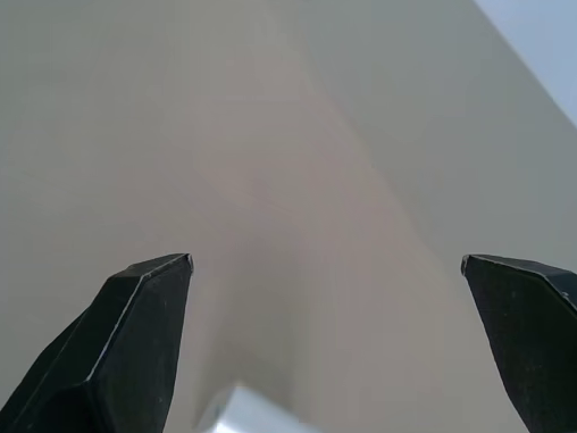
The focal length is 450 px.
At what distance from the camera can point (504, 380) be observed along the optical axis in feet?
0.282

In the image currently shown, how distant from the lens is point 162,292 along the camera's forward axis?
0.084 m

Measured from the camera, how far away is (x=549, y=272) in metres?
0.077

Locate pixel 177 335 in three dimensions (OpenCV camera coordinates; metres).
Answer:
(-0.023, 0.025, 0.094)

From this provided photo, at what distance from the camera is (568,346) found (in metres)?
0.068

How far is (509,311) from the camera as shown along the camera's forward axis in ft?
0.277

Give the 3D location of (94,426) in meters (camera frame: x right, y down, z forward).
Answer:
(-0.026, 0.028, 0.060)

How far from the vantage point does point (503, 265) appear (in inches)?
3.42

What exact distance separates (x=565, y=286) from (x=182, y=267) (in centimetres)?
7.3

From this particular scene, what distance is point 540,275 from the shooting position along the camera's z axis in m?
0.076

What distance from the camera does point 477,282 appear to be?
0.098 m

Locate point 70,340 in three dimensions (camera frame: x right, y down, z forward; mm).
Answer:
(-31, 18, 63)

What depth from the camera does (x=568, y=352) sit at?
0.222 feet
